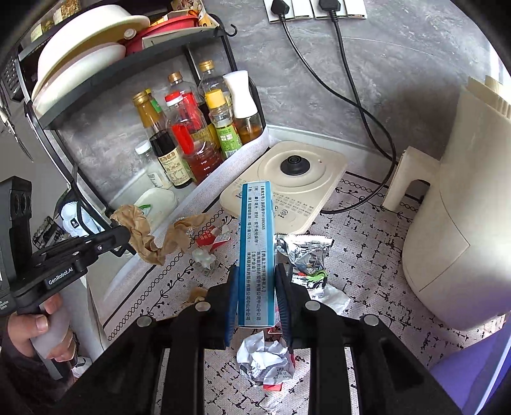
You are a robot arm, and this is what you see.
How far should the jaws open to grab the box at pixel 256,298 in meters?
0.022 metres
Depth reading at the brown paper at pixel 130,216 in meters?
0.175 metres
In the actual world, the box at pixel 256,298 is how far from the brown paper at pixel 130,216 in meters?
0.155 metres
